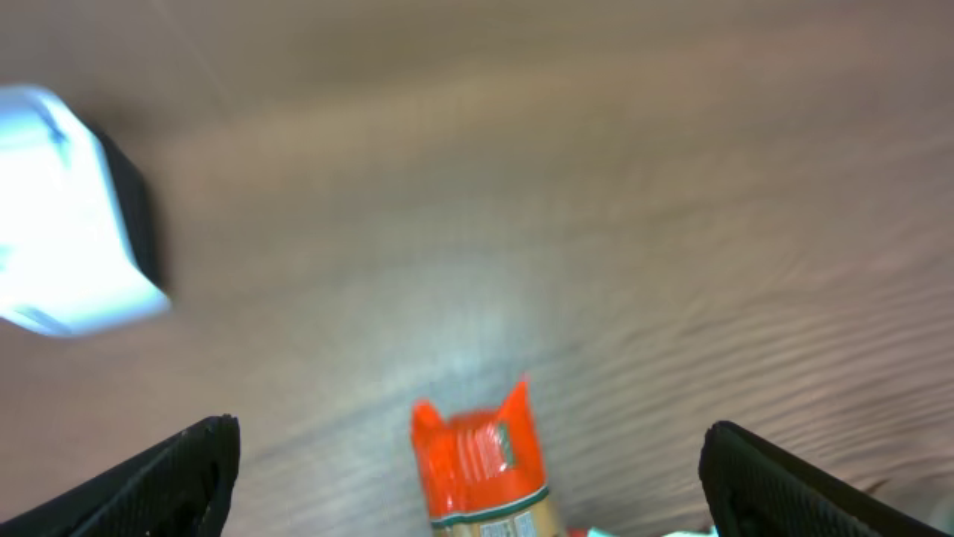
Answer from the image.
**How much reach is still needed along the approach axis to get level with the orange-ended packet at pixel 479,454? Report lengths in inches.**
Estimated 4.6 inches.

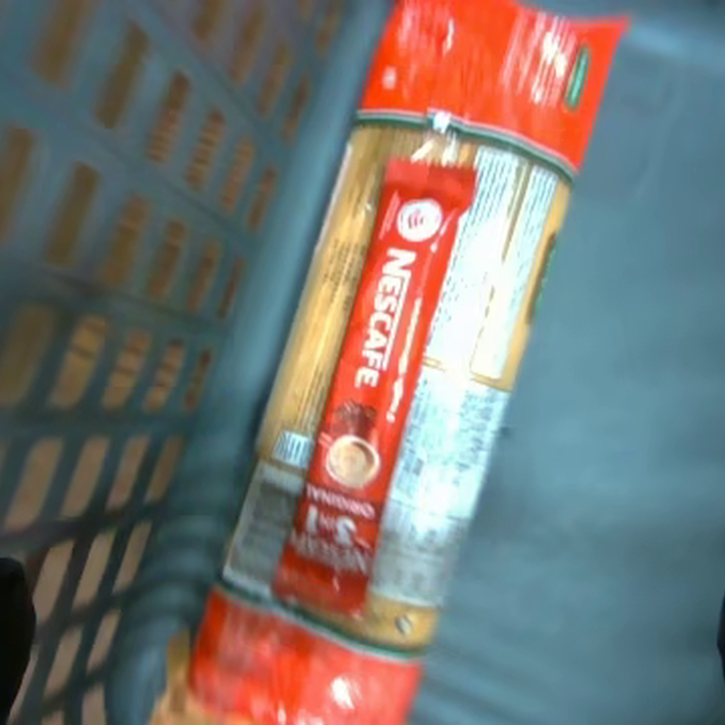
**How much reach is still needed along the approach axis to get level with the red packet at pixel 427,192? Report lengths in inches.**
Estimated 6.1 inches.

